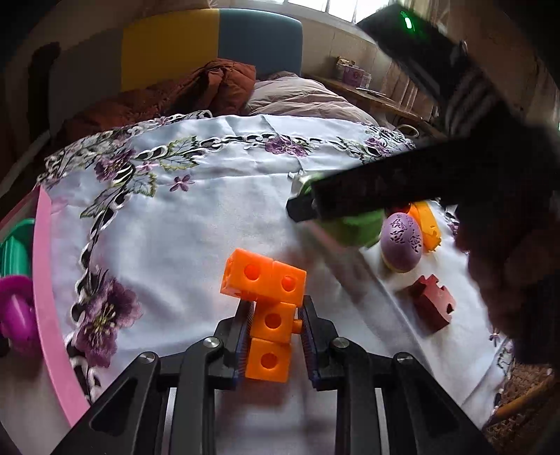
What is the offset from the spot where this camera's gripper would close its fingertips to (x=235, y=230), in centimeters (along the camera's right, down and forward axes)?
(-3.0, -4.5, 3.0)

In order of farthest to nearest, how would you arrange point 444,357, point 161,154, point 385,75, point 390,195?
point 385,75 > point 161,154 > point 444,357 > point 390,195

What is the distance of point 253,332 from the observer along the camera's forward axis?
9.5cm

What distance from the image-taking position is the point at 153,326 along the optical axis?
102 millimetres

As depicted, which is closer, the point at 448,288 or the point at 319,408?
the point at 319,408

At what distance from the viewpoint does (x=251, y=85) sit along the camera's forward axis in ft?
1.614

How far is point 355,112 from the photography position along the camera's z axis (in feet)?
1.616

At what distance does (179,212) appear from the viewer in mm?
161

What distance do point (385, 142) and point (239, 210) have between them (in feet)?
1.230

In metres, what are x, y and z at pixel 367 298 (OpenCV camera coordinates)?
(0.065, 0.038, 0.139)

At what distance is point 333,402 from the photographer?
0.092 m

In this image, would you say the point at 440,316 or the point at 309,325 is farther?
the point at 440,316

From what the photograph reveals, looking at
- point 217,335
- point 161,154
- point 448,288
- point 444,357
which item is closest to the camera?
point 217,335

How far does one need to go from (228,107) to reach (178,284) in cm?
49.6

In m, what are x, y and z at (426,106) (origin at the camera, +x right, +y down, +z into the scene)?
(1.105, -1.009, 1.033)

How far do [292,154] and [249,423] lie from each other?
267 millimetres

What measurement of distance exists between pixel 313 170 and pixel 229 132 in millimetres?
138

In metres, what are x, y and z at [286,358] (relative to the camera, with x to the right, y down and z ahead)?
(0.005, 0.055, 0.093)

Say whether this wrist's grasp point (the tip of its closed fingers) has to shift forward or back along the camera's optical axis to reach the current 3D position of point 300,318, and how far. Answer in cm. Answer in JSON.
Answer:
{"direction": "back", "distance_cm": 2.8}

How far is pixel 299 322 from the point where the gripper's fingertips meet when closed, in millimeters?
33

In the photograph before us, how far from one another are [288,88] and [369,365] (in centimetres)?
64.0

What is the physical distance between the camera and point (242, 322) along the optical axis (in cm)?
9.1

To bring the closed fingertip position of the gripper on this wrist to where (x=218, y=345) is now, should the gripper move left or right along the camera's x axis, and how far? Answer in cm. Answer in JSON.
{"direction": "left", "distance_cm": 2.2}

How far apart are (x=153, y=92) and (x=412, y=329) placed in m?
0.772

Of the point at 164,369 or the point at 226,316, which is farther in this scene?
the point at 226,316

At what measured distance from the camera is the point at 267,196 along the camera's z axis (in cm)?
19.2

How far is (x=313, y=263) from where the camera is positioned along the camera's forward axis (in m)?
0.152
